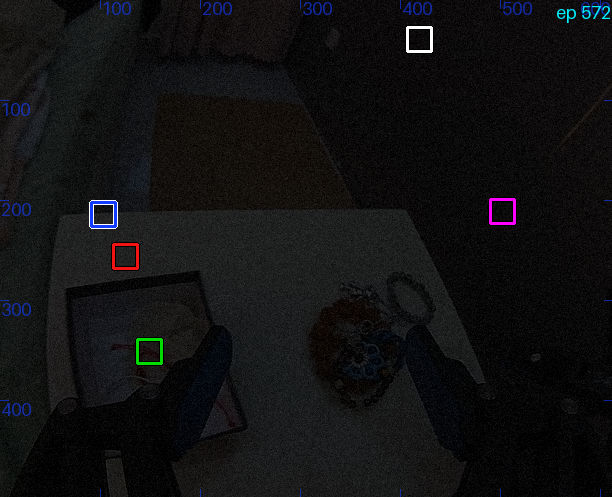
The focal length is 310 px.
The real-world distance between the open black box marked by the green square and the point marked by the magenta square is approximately 70.4 centimetres.
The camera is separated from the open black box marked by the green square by 20.0 centimetres.
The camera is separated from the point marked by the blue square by 26.1 centimetres.
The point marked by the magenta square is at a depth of 59.3 centimetres.
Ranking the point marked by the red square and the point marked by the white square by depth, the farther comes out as the point marked by the white square.
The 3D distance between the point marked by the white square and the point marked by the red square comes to 94.1 centimetres.
